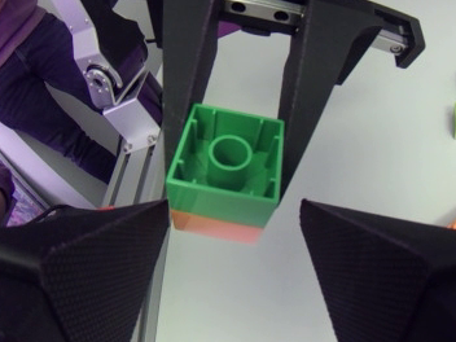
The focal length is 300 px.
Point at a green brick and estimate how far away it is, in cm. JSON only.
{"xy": [226, 169], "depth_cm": 8.5}
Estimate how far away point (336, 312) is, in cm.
8.3
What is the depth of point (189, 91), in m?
0.094
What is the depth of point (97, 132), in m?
1.392
